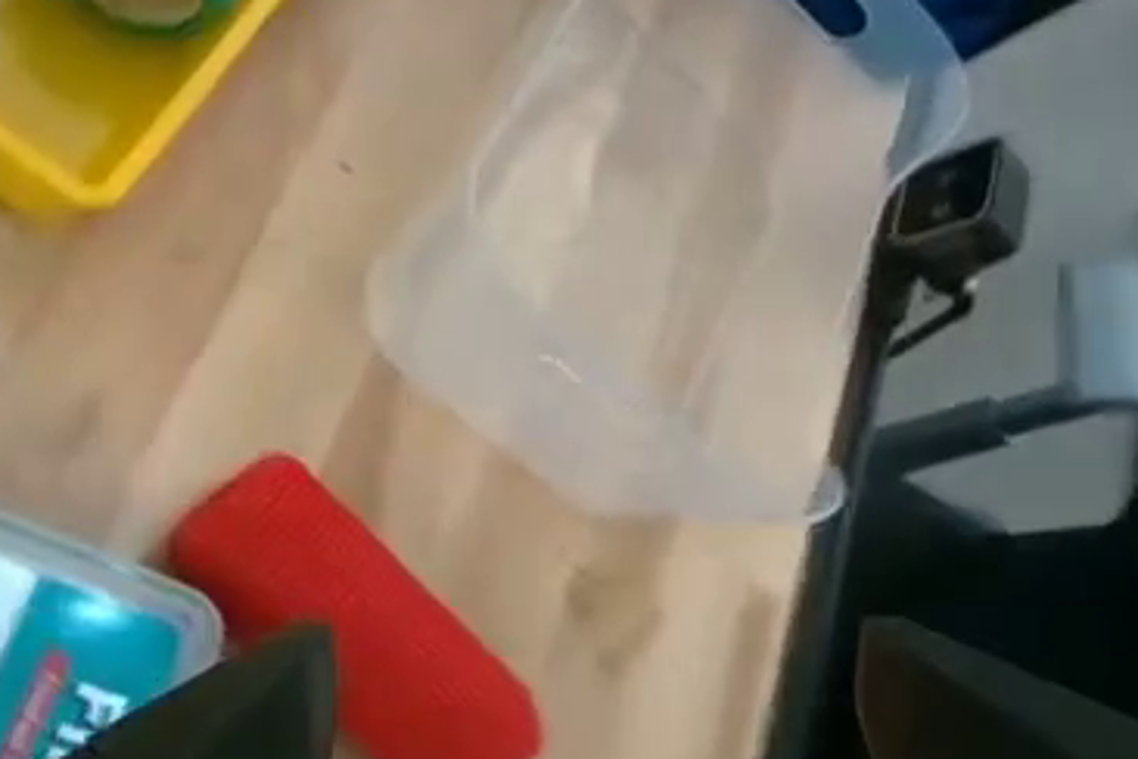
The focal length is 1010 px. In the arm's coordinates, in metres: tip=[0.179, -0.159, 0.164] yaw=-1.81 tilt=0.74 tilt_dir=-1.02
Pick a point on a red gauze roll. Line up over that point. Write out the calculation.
Red gauze roll: pixel (275, 549)
Where the gripper would land: (182, 644)
Offset right in the picture ≈ 0.012 m
Offset up in the picture ≈ 0.022 m
Picture right, in the arm's axes = (cos(yaw), sin(yaw)) = (cos(-1.81), sin(-1.81)) = (-0.237, -0.972)
Picture up, in the arm's axes = (-sin(yaw), cos(yaw)) = (0.972, -0.237)
Move = offset right * picture right + offset up * picture up = 0.012 * (-0.237, -0.972) + 0.022 * (0.972, -0.237) = (0.019, -0.017) m
New position = tip + move = (0.179, -0.159) + (0.019, -0.017) = (0.198, -0.176) m
Length of the move = sqrt(0.019^2 + (-0.017)^2) = 0.025 m
Lined up before the move (within 0.02 m)? 0.025 >= 0.02, so no
